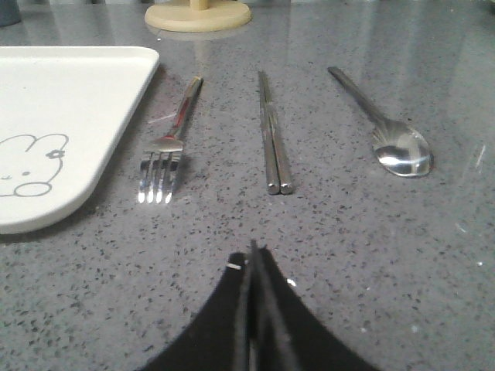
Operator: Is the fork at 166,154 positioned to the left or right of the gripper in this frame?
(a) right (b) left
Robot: b
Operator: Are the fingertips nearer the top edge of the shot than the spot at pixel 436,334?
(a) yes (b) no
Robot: a
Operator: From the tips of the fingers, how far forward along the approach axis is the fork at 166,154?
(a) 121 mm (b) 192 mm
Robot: a
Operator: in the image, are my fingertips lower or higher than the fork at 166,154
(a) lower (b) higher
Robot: a
